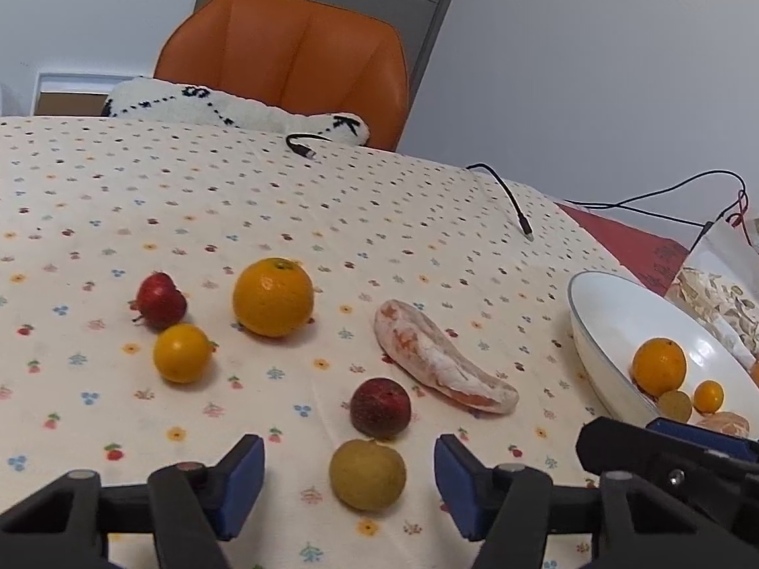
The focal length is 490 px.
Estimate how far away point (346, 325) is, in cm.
26.5
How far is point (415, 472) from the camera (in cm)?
19.8
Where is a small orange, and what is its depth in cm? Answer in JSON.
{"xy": [275, 291], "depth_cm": 22.2}
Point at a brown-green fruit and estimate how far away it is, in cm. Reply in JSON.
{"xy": [366, 472], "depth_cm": 16.7}
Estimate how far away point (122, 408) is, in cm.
17.7
